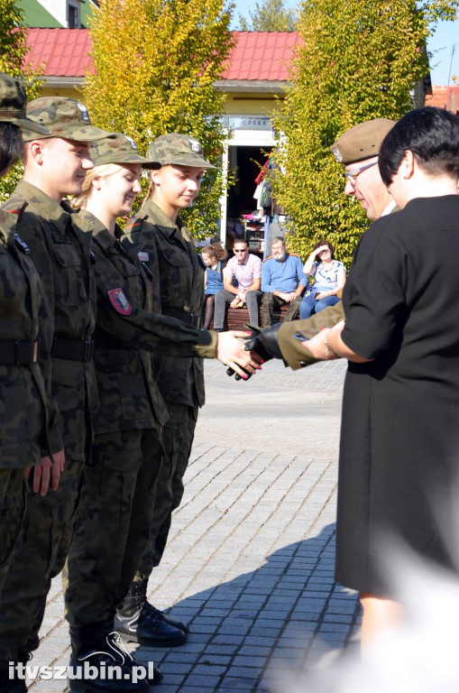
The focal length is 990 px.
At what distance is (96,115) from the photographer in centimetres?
2016

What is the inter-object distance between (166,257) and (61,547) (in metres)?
1.61

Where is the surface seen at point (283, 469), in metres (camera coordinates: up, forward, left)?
(-0.97, 7.82, -0.43)

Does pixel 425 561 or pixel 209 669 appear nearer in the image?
pixel 425 561

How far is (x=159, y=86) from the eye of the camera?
19328 mm

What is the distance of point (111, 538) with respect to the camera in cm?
392

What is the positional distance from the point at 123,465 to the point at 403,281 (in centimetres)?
151

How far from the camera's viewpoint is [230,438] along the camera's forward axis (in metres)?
9.09

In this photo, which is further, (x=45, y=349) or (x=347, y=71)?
(x=347, y=71)

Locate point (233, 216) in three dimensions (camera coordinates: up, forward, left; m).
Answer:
(3.38, 25.69, -0.09)

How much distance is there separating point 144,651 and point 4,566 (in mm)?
1480

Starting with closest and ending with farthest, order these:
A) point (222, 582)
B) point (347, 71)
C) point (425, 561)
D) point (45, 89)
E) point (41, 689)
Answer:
1. point (425, 561)
2. point (41, 689)
3. point (222, 582)
4. point (347, 71)
5. point (45, 89)

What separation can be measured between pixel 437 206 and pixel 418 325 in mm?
372

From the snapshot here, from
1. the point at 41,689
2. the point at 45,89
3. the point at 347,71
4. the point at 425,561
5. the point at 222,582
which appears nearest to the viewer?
the point at 425,561

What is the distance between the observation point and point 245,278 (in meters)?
17.8

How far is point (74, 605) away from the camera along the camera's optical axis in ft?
12.8

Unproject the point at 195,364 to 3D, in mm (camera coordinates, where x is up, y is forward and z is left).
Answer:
(-89, 4742, 164)

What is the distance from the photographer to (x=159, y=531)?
464cm

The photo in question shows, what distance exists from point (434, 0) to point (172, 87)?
5.22 m

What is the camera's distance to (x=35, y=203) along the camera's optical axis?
3.51 metres

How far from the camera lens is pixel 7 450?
2936 mm

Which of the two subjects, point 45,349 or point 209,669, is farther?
point 209,669

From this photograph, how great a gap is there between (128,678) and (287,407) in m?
6.99
